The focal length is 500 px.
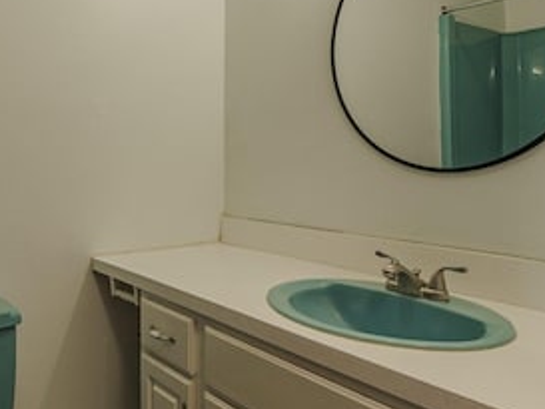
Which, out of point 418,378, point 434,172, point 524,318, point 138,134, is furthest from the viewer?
point 138,134

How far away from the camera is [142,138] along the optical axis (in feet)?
5.84

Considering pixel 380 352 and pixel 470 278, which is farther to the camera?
pixel 470 278

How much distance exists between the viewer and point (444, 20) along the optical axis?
1413 mm

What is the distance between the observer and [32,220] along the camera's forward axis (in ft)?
4.98

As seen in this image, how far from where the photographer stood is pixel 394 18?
152 centimetres

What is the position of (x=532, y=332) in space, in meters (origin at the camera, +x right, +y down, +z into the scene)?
(0.50, 0.25, 1.13)

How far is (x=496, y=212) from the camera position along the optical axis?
1.35 meters

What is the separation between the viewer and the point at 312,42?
68.0 inches

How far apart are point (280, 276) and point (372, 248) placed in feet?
0.93

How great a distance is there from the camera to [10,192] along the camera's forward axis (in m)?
1.46

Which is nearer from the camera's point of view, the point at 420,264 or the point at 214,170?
the point at 420,264

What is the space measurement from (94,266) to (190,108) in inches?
28.0

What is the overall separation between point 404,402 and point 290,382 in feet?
0.82

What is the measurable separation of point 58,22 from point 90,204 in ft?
2.04

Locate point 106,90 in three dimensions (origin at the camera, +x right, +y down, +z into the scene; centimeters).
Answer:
(-59, -40, 167)

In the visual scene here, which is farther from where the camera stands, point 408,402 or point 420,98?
point 420,98

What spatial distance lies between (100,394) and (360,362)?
118 cm

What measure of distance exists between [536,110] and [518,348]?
558 mm

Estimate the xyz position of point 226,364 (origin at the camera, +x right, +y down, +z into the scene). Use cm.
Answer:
(-12, 37, 121)

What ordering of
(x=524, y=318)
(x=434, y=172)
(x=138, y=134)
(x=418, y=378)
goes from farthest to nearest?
(x=138, y=134), (x=434, y=172), (x=524, y=318), (x=418, y=378)

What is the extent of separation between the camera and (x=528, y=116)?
1282 millimetres

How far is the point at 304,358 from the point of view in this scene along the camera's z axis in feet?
3.39
